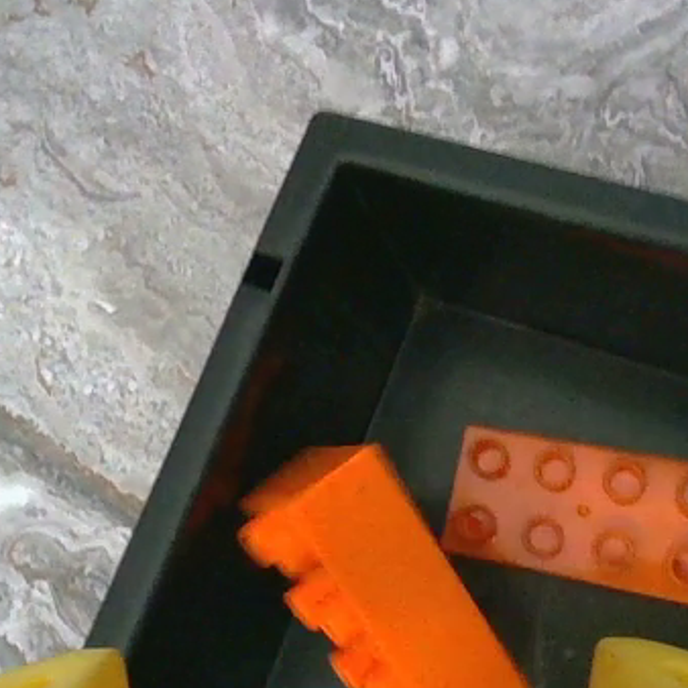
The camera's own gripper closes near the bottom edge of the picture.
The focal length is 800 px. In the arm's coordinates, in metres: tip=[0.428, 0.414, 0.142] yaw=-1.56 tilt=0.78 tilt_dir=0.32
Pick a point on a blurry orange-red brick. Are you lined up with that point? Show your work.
Blurry orange-red brick: pixel (399, 638)
Going straight down, the gripper lands at: (452, 657)
Gap right in the picture ≈ -0.009 m
Gap up in the picture ≈ 0.004 m
Picture right, in the arm's axes = (cos(yaw), sin(yaw)) = (cos(-1.56), sin(-1.56)) = (0.011, -1.000)
Picture up, in the arm's axes = (-sin(yaw), cos(yaw)) = (1.000, 0.011)
Move = gap right · picture right + gap up · picture up = -0.009 · (0.011, -1.000) + 0.004 · (1.000, 0.011) = (0.004, 0.009) m
Goal = tip + move = (0.428, 0.414) + (0.004, 0.009) = (0.432, 0.423) m
Distance to move = √(0.004² + 0.009²) = 0.010 m
Lined up (within 0.02 m)? 0.010 < 0.02, so yes
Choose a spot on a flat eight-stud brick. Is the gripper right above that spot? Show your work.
Flat eight-stud brick: pixel (589, 513)
Going straight down, the gripper lands at: (452, 657)
Gap right in the picture ≈ 0.026 m
Gap up in the picture ≈ 0.031 m
Picture right, in the arm's axes = (cos(yaw), sin(yaw)) = (cos(-1.56), sin(-1.56)) = (0.011, -1.000)
Picture up, in the arm's axes = (-sin(yaw), cos(yaw)) = (1.000, 0.011)
Move = gap right · picture right + gap up · picture up = 0.026 · (0.011, -1.000) + 0.031 · (1.000, 0.011) = (0.031, -0.026) m
Goal = tip + move = (0.428, 0.414) + (0.031, -0.026) = (0.459, 0.388) m
Distance to move = √(0.031² + (-0.026)²) = 0.040 m
Lined up (within 0.02 m)? 0.040 ≥ 0.02, so no
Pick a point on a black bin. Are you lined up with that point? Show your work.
Black bin: pixel (593, 279)
Going straight down, the gripper lands at: (452, 657)
Gap right in the picture ≈ 0.032 m
Gap up in the picture ≈ 0.072 m
Picture right, in the arm's axes = (cos(yaw), sin(yaw)) = (cos(-1.56), sin(-1.56)) = (0.011, -1.000)
Picture up, in the arm's axes = (-sin(yaw), cos(yaw)) = (1.000, 0.011)
Move = gap right · picture right + gap up · picture up = 0.032 · (0.011, -1.000) + 0.072 · (1.000, 0.011) = (0.072, -0.031) m
Goal = tip + move = (0.428, 0.414) + (0.072, -0.031) = (0.500, 0.383) m
Distance to move = √(0.072² + (-0.031)²) = 0.078 m
Lined up (within 0.02 m)? 0.078 ≥ 0.02, so no
